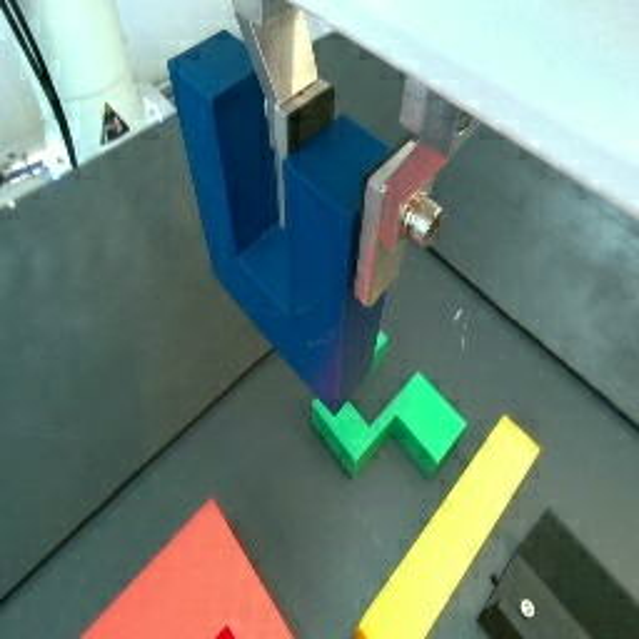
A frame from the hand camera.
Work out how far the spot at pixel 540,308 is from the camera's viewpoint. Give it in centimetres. Approx. 44 cm
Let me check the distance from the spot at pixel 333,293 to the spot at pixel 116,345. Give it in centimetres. Approx. 28 cm
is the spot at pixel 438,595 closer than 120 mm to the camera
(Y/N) N
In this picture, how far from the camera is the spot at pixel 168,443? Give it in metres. Approx. 0.39 m
